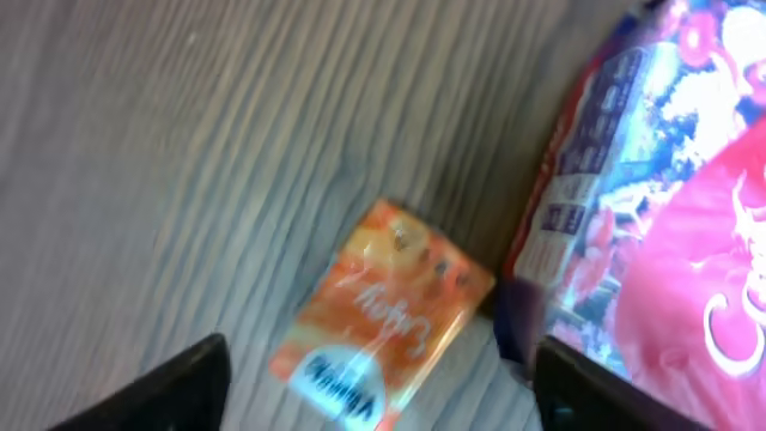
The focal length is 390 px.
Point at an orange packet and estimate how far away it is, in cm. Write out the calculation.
Pixel: (383, 313)
Edge pixels: (315, 409), (441, 234)
Apparent size = sqrt((441 - 315)^2 + (409 - 234)^2) = 216 px
Real size: about 7.4 cm
Distance from the camera = focal length * real size / apparent size = 390 * 7.4 / 216 = 13.4 cm
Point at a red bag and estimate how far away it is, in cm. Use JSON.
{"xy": [670, 216], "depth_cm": 10.2}
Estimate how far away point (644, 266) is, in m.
0.102
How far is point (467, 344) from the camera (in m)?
0.157
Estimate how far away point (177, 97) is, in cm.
16.5
